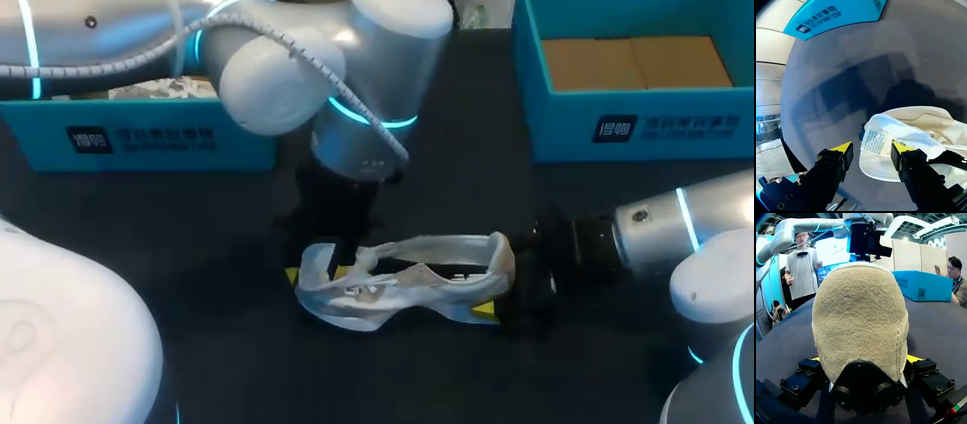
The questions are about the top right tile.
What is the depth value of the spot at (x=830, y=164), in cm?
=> The camera is 6.5 centimeters from the spot at (x=830, y=164).
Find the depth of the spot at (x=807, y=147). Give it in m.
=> That's 0.304 meters.
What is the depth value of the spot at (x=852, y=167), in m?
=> It's roughly 0.208 meters from the lens.
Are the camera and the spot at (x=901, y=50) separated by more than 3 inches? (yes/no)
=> yes
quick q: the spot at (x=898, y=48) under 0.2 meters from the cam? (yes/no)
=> yes
